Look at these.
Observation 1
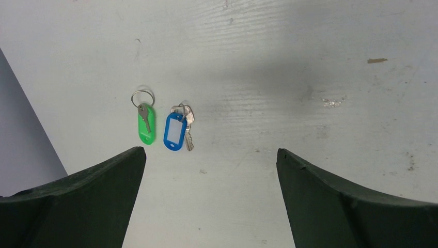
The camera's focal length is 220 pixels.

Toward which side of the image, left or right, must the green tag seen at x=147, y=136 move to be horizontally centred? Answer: right
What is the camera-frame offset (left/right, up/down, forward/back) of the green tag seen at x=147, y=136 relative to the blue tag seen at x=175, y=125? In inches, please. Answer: 1.4 to the left, 0.5 down, 0.7 forward
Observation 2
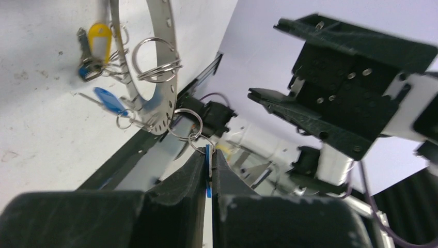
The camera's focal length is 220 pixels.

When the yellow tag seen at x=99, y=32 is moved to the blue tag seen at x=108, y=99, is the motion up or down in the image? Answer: down
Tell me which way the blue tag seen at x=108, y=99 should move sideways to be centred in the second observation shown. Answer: right
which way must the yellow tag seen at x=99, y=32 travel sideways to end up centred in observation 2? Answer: right
